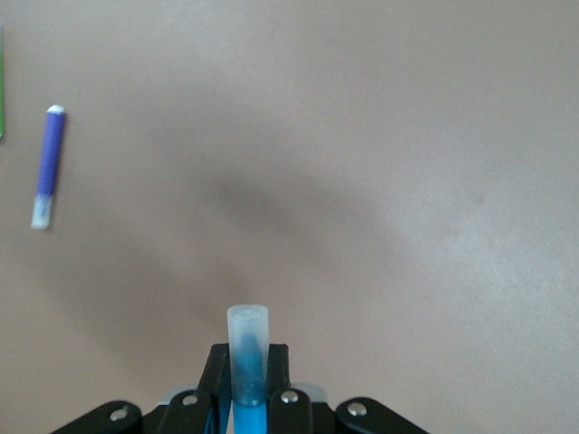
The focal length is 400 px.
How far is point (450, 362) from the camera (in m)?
0.350
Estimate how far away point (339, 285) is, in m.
0.370
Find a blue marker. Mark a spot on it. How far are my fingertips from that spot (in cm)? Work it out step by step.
Where the fingertips would meet: at (249, 366), depth ~ 16.4 cm
Blue marker: at (56, 115), depth ~ 42.4 cm
Ahead = object depth - fingertip depth = 42.4 - 16.4 = 26.0 cm
Right of the fingertips ~ -22.3 cm
Down from the fingertips ~ -17.1 cm
Total distance = sqrt(ahead**2 + right**2 + down**2) = sqrt(26.0**2 + (-22.3)**2 + (-17.1)**2) = 38.3 cm
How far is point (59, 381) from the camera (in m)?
0.447
